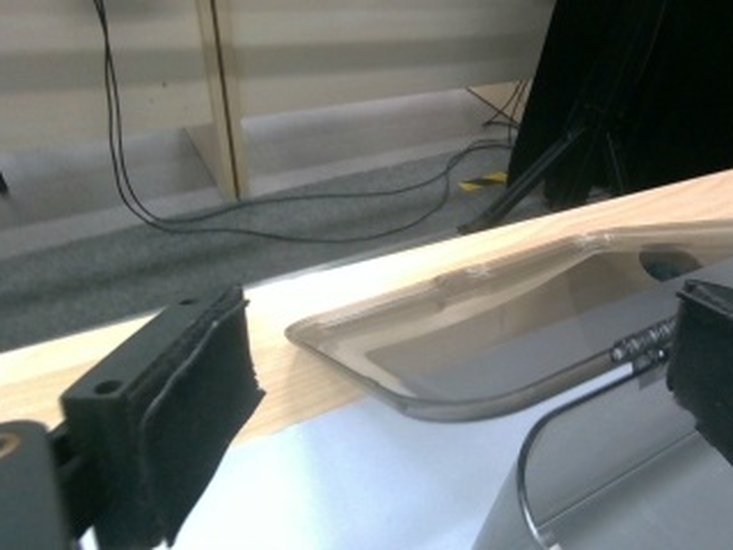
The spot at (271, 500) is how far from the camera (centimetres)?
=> 18.3
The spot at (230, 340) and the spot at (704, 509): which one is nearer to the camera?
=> spot at (230, 340)
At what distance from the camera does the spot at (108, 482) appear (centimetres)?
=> 6.5
